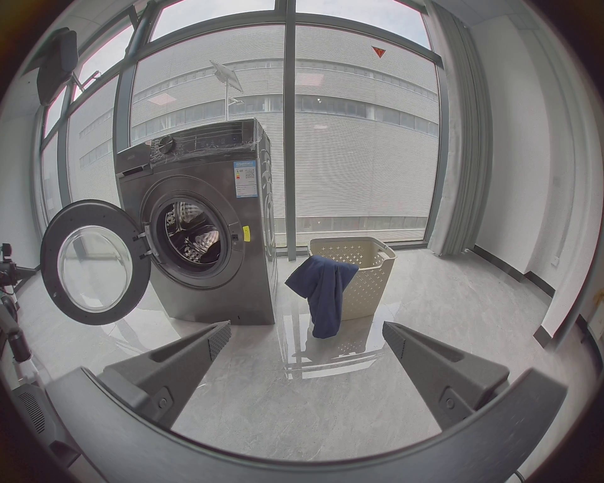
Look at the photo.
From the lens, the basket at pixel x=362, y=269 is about 618 mm away.
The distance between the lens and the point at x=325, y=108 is 1006 mm.
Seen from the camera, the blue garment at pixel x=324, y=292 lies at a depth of 576 mm.
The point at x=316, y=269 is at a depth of 585 mm.
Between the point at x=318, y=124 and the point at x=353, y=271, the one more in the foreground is the point at x=353, y=271.
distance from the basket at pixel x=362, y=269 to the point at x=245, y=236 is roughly 455 mm
